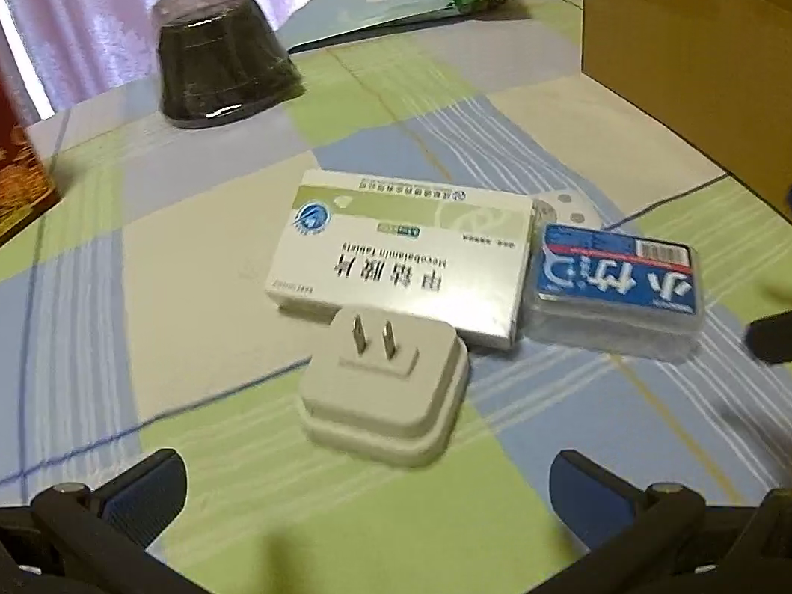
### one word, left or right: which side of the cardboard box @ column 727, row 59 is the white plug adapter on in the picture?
Left.

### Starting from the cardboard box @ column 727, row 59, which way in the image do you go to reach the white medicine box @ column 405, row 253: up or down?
Down.

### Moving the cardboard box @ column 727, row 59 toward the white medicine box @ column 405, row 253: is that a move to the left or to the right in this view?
Left.

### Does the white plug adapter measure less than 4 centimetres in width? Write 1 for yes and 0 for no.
0

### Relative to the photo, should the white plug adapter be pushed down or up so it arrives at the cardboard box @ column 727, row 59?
Up.

